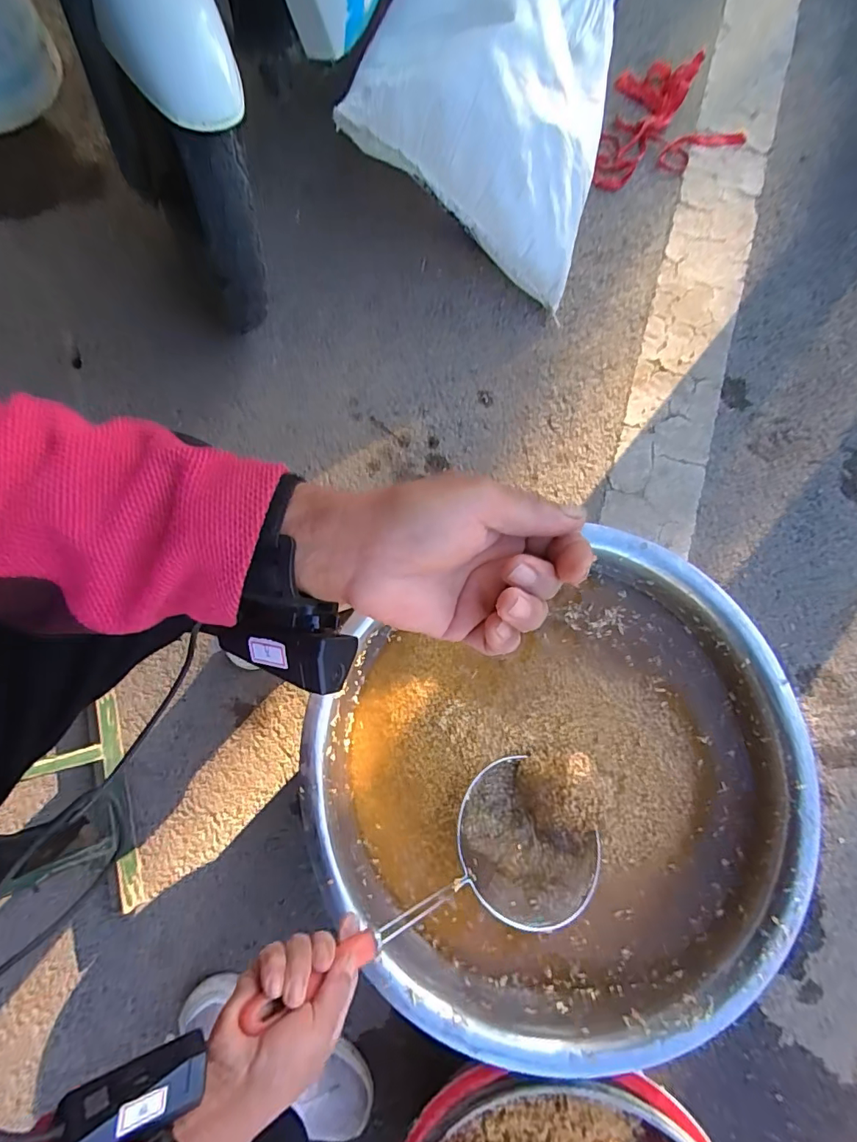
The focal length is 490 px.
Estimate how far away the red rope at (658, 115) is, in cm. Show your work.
Edges: (592, 180), (745, 134)
Actual size: about 29.6 cm
Size in pixels = sqrt((745 - 592)^2 + (180 - 134)^2) = 160 px
Depth = focal length * actual size / size in pixels = 490 * 29.6 / 160 = 90.7 cm
